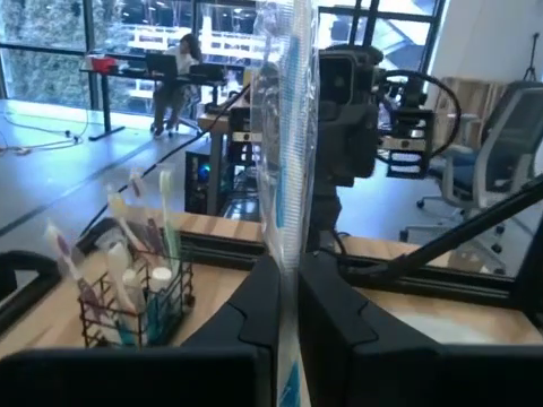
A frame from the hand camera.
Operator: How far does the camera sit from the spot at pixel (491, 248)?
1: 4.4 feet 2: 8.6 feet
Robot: 2
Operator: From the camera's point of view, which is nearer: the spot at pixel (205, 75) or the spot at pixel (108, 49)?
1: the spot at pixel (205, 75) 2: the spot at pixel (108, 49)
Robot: 1
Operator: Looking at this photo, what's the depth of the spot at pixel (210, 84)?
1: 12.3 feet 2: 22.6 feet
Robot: 1
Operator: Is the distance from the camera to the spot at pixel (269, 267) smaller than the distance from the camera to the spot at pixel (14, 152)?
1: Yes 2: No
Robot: 1
